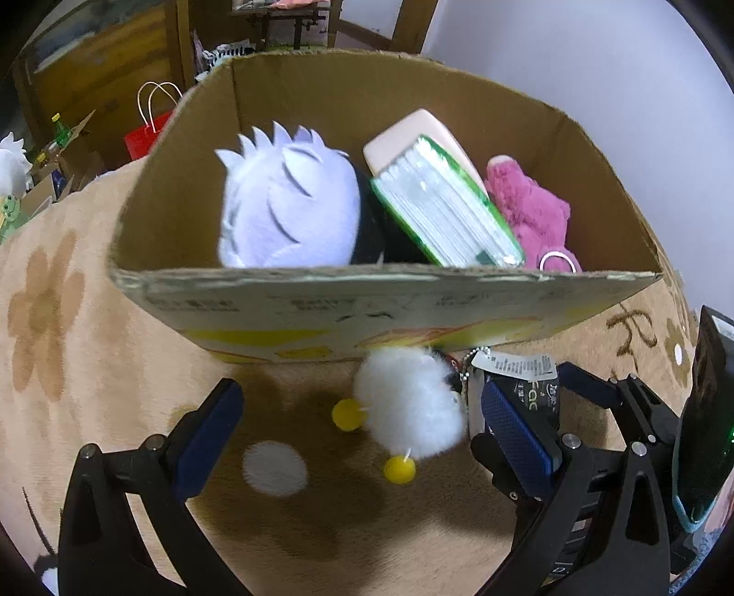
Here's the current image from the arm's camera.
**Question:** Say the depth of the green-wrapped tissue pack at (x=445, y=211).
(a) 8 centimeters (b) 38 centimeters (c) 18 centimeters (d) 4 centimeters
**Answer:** a

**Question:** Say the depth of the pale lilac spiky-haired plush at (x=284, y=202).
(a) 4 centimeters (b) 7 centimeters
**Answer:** b

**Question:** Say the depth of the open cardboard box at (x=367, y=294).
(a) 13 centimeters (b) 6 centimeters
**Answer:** b

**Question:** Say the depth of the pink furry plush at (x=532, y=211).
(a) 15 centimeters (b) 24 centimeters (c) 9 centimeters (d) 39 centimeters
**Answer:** a

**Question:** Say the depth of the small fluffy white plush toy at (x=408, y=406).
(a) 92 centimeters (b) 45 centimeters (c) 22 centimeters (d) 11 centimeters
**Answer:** d

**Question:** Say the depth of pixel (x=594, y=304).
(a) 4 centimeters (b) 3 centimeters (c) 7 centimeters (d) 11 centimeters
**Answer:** d

